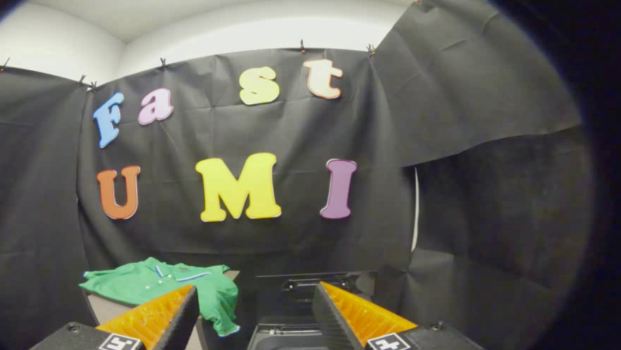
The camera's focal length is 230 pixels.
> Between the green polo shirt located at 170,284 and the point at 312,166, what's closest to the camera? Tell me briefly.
It's the green polo shirt located at 170,284.
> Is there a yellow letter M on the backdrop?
Yes, there is.
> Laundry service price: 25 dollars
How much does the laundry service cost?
25 dollars
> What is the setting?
A room with black-draped walls
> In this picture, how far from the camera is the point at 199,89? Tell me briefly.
Approximately 948 mm.
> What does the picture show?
A gripper with two orange-tipped fingers faces a green shirt and a dark open container, in front of black curtains with colorful letters on them.
